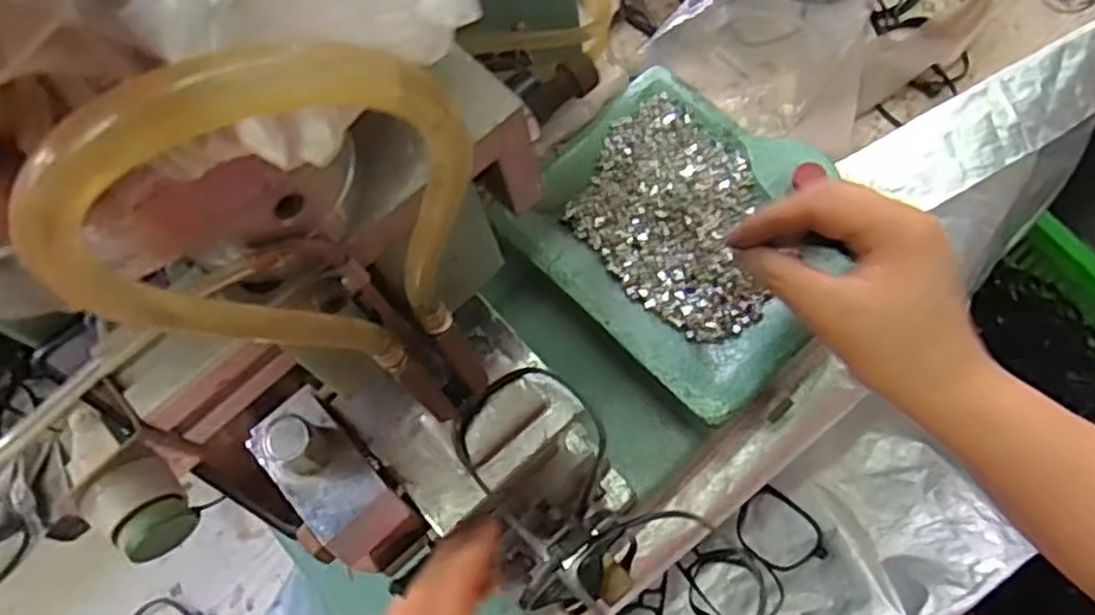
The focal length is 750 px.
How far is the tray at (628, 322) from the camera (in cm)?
43.3
